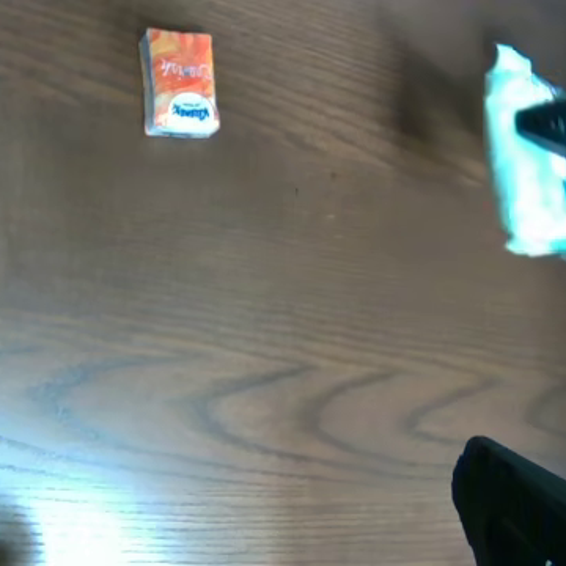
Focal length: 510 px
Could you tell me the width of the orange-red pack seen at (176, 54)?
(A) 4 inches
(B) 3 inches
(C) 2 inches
C

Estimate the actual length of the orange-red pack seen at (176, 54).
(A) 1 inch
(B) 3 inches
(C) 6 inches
B

